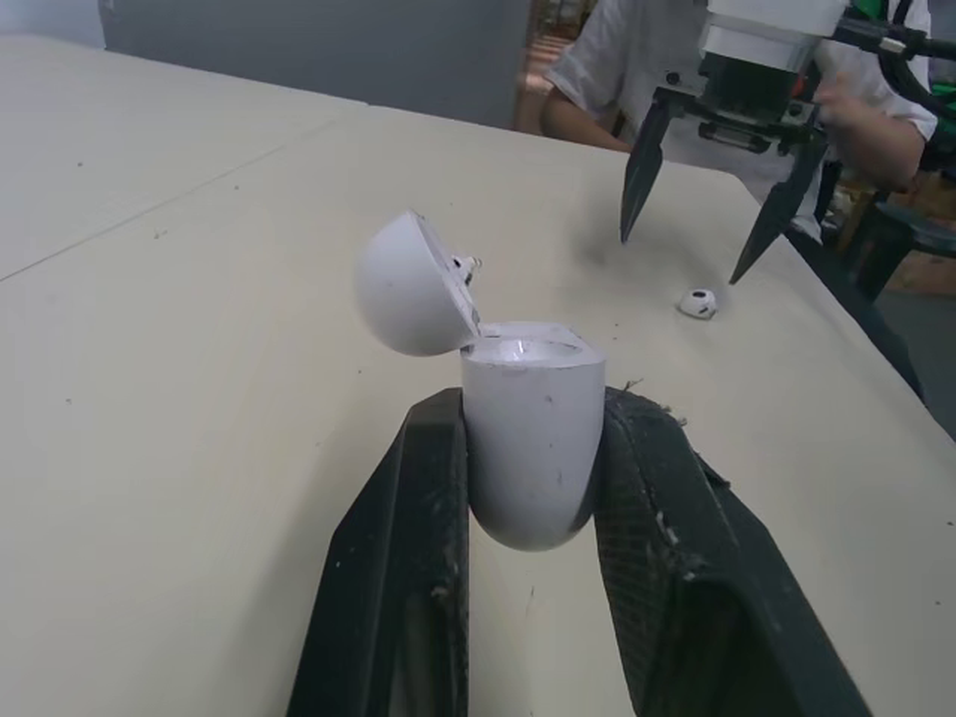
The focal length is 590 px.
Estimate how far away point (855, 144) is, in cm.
88.0
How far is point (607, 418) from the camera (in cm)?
8.0
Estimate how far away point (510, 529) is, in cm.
7.9
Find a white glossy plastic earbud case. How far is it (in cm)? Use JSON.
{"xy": [529, 432], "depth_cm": 7.4}
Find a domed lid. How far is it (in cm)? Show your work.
Pixel: (414, 281)
Edge pixels: (363, 248), (472, 338)
Size in pixels = √((472 - 363)² + (338 - 248)²) = 141 px
Physical size ≈ 1.9 cm
Distance from the camera = focal length · physical size / size in pixels = 590 · 1.9 / 141 = 8.0 cm
